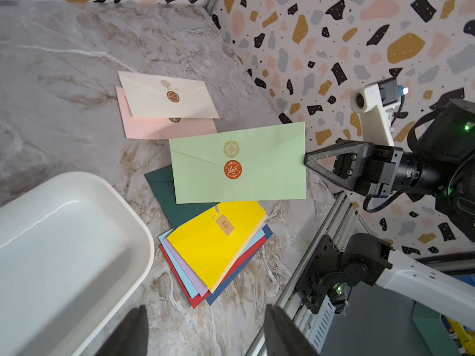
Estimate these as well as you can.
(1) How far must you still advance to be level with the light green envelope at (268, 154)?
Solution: 25.3 centimetres
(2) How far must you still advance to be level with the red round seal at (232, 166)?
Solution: 25.3 centimetres
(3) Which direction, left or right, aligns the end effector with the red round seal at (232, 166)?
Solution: right
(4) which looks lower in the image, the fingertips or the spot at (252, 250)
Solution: the fingertips
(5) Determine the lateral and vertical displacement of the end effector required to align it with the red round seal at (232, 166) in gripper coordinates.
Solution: right: 3.8 centimetres, down: 3.6 centimetres
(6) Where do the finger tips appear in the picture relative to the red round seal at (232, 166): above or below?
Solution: below
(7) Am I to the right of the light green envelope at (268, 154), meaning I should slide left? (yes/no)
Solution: no
